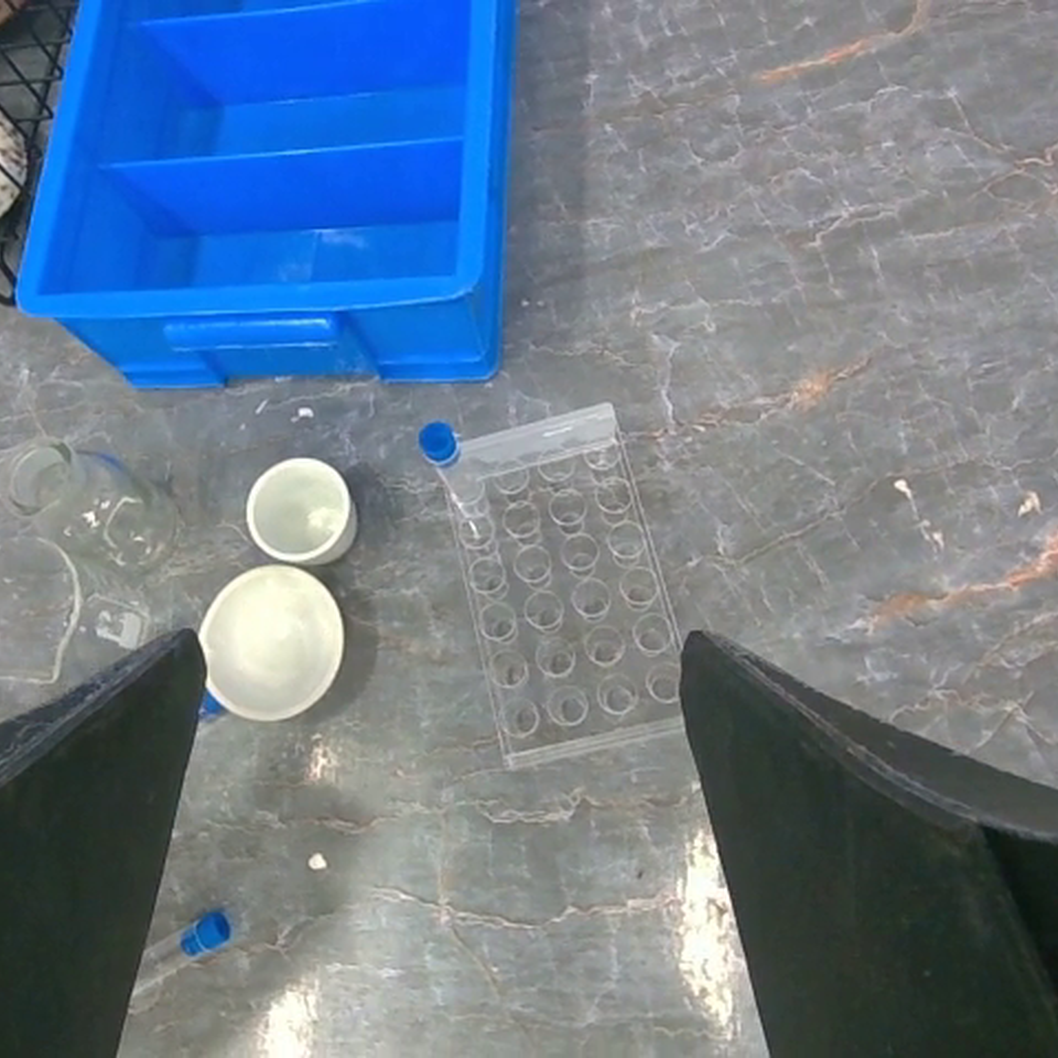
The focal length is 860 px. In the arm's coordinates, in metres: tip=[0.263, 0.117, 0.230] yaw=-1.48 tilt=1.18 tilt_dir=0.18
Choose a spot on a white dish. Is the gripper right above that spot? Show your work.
White dish: pixel (270, 633)
Where the gripper would land: (548, 741)
Gap right in the picture ≈ -0.116 m
Gap up in the picture ≈ 0.046 m
Picture right, in the arm's axes = (cos(yaw), sin(yaw)) = (cos(-1.48), sin(-1.48)) = (0.091, -0.996)
Picture up, in the arm's axes = (-sin(yaw), cos(yaw)) = (0.996, 0.091)
Move = gap right × picture right + gap up × picture up = -0.116 × (0.091, -0.996) + 0.046 × (0.996, 0.091) = (0.035, 0.120) m
Target = tip + move = (0.263, 0.117) + (0.035, 0.120) = (0.298, 0.237) m
Length of the move = √(0.035² + 0.120²) = 0.125 m
Lined up (within 0.02 m)? 0.125 ≥ 0.02, so no
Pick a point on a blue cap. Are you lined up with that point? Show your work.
Blue cap: pixel (437, 439)
Where the gripper would land: (548, 741)
Gap right in the picture ≈ -0.028 m
Gap up in the picture ≈ 0.098 m
Picture right, in the arm's axes = (cos(yaw), sin(yaw)) = (cos(-1.48), sin(-1.48)) = (0.091, -0.996)
Picture up, in the arm's axes = (-sin(yaw), cos(yaw)) = (0.996, 0.091)
Move = gap right × picture right + gap up × picture up = -0.028 × (0.091, -0.996) + 0.098 × (0.996, 0.091) = (0.095, 0.037) m
Target = tip + move = (0.263, 0.117) + (0.095, 0.037) = (0.358, 0.154) m
Length of the move = √(0.095² + 0.037²) = 0.102 m
Lined up (within 0.02 m)? 0.102 ≥ 0.02, so no
